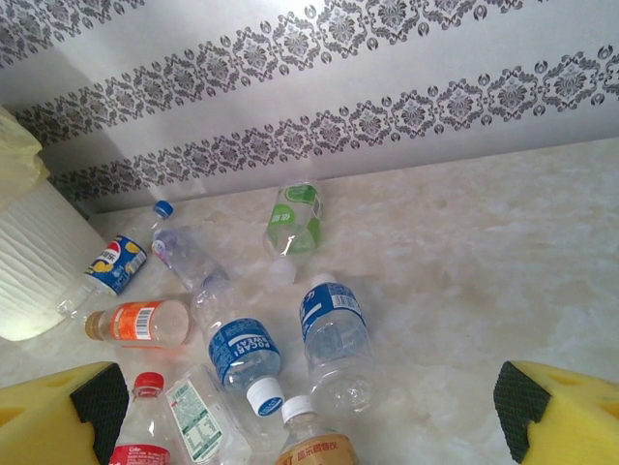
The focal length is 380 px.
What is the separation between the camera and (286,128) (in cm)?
56.8

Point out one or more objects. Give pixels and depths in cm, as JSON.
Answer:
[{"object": "green-labelled bottle", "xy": [293, 218], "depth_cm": 47.6}, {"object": "orange-labelled bottle", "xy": [141, 323], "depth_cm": 44.3}]

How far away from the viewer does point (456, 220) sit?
45.1cm

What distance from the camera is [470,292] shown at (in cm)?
38.4

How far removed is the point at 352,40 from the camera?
0.453 metres

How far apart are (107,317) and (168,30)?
14.94 inches

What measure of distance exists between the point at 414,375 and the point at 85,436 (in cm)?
31.8

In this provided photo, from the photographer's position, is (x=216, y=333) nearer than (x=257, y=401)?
No

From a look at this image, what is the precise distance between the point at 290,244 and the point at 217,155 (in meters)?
0.256

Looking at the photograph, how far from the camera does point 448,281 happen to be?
15.79 inches

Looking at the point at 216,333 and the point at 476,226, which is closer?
the point at 216,333

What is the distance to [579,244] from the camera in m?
0.374

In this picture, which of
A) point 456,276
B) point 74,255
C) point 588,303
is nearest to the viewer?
point 588,303

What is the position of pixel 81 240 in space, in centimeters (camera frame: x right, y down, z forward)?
(-33.9, 0.6, 56.1)

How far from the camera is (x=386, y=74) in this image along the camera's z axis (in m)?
0.476

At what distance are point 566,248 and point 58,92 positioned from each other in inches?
29.23

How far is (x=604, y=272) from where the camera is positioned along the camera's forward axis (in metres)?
0.347

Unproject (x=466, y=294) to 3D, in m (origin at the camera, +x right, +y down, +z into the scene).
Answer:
(0.159, 0.058, 0.384)
